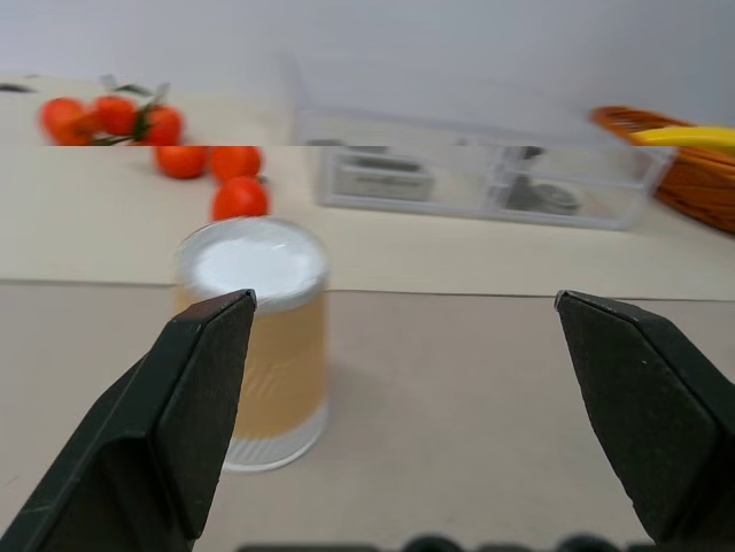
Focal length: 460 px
- What's the depth to the spot at column 621, row 328, in centimeters? Answer in a sentence.
- The range from the camera to the spot at column 621, row 328 is 7.8 cm.
- What distance is the spot at column 314, row 427 from the camera at, in centimeters? Answer in a sentence.
- The spot at column 314, row 427 has a depth from the camera of 20.0 cm.
- Which is nearer to the camera, would you say: the spot at column 636, row 418 or the spot at column 332, row 167? Answer in a sentence.
- Comparing how far the spot at column 636, row 418 and the spot at column 332, row 167 are from the camera, the nearer is the spot at column 636, row 418.
